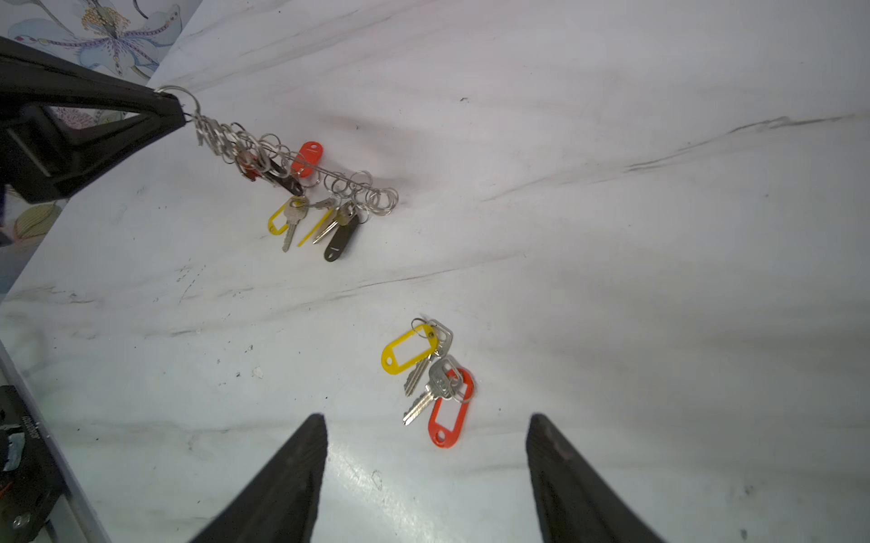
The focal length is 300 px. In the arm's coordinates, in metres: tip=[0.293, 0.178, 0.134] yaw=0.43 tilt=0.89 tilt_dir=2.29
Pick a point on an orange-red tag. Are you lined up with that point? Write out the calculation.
Orange-red tag: pixel (447, 413)
Spot straight below the gripper: (480, 404)
Gap right in the picture ≈ -0.022 m
Gap up in the picture ≈ -0.005 m
Picture right, in the arm's axes = (cos(yaw), sin(yaw)) = (cos(0.43), sin(0.43)) = (0.909, 0.417)
Picture up, in the arm's axes = (-sin(yaw), cos(yaw)) = (-0.417, 0.909)
Move = gap right × picture right + gap up × picture up = -0.022 × (0.909, 0.417) + (-0.005) × (-0.417, 0.909) = (-0.018, -0.014) m
New position = tip + move = (0.293, 0.178) + (-0.018, -0.014) = (0.275, 0.164) m
Length of the move = √((-0.018)² + (-0.014)²) = 0.023 m
Lined up (within 0.02 m)? 0.023 ≥ 0.02, so no
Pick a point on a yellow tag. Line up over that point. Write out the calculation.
Yellow tag: pixel (408, 350)
Spot straight below the gripper: (480, 404)
Gap right in the picture ≈ -0.052 m
Gap up in the picture ≈ 0.036 m
Picture right, in the arm's axes = (cos(yaw), sin(yaw)) = (cos(0.43), sin(0.43)) = (0.909, 0.417)
Picture up, in the arm's axes = (-sin(yaw), cos(yaw)) = (-0.417, 0.909)
Move = gap right × picture right + gap up × picture up = -0.052 × (0.909, 0.417) + 0.036 × (-0.417, 0.909) = (-0.062, 0.011) m
New position = tip + move = (0.293, 0.178) + (-0.062, 0.011) = (0.231, 0.189) m
Length of the move = √((-0.062)² + 0.011²) = 0.063 m
Lined up before moving (within 0.02 m)? 0.063 ≥ 0.02, so no
